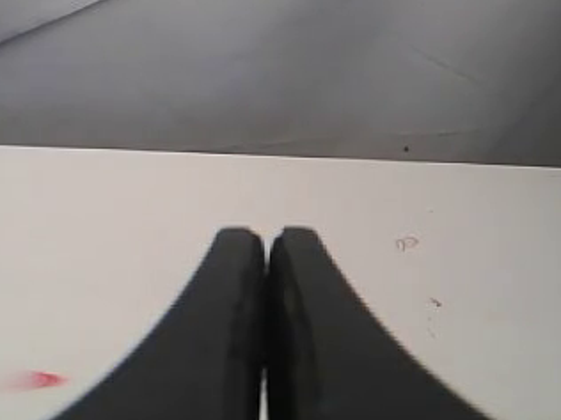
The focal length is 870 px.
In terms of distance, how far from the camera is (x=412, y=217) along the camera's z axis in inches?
24.89

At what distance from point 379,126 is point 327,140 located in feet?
0.203

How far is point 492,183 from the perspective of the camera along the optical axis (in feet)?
2.238

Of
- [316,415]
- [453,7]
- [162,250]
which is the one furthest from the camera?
[453,7]

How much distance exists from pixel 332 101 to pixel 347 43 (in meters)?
0.073

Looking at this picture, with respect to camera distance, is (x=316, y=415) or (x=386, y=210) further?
(x=386, y=210)

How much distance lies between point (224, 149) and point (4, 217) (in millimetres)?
440

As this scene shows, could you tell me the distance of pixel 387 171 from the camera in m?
0.699

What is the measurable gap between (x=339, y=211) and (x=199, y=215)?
10.1 cm

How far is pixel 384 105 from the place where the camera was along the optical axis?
0.993m

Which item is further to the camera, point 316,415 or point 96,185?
point 96,185

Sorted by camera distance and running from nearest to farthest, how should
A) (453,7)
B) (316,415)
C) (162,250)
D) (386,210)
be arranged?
(316,415), (162,250), (386,210), (453,7)

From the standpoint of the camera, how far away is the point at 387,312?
1.740 feet

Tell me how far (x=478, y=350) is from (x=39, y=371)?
238mm

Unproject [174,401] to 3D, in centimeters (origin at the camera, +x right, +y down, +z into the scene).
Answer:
(-0.9, 1.6, 7.5)

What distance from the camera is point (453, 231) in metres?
0.615

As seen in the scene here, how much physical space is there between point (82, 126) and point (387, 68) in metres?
0.365

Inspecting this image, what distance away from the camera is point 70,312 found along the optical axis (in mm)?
524

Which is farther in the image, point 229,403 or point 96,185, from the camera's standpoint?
point 96,185

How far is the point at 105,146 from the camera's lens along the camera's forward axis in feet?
3.416

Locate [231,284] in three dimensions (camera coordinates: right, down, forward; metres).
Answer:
(-0.005, 0.008, 0.099)

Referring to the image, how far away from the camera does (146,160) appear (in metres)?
0.708

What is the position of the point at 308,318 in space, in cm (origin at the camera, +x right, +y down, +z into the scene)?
(0.3, 1.1, 9.2)
